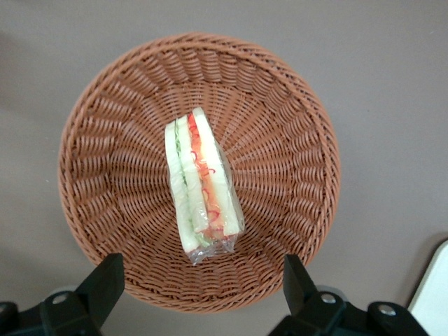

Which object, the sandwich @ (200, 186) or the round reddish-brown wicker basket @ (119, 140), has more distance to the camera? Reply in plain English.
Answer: The round reddish-brown wicker basket is the farther one.
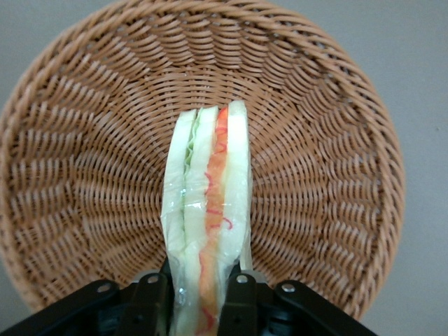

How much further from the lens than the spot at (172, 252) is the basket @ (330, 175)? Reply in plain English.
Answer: Depth difference is 9.3 centimeters.
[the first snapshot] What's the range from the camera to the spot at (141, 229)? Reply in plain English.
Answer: Depth: 33.0 centimeters.
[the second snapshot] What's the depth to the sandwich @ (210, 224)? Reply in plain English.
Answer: Approximately 13.7 centimeters.
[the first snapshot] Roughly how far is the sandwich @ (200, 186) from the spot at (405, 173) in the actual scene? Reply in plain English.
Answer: Just about 26.9 centimeters.
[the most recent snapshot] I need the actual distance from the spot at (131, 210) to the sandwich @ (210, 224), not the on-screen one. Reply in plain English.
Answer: They're about 12.1 centimeters apart.
